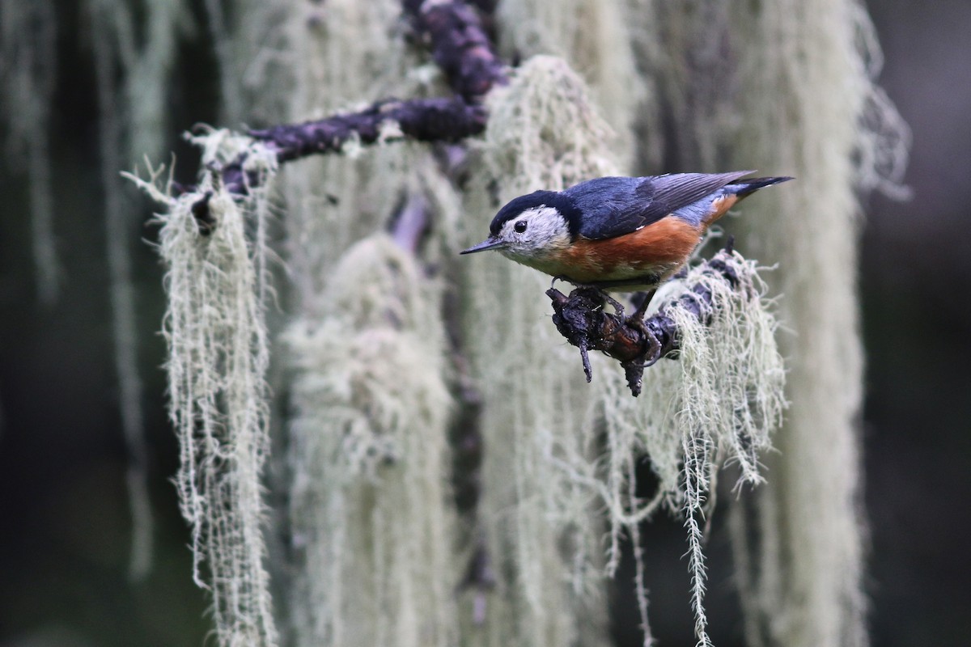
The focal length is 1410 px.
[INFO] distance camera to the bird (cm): 51.4
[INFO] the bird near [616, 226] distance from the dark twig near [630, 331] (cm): 5.3
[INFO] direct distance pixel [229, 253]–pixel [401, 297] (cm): 15.8
